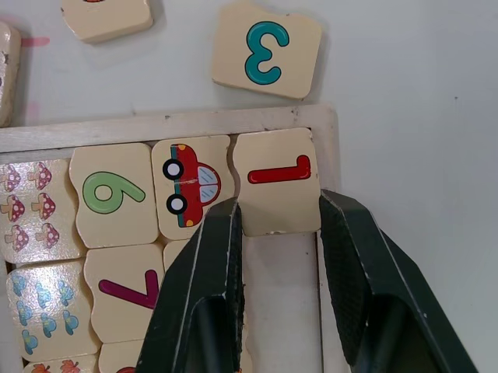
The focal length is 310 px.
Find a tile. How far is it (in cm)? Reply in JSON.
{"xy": [111, 175], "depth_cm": 10.3}
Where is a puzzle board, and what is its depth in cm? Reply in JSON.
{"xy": [281, 318], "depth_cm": 11.4}
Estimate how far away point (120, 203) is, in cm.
10.5
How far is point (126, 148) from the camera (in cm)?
10.3
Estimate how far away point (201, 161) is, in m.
0.104
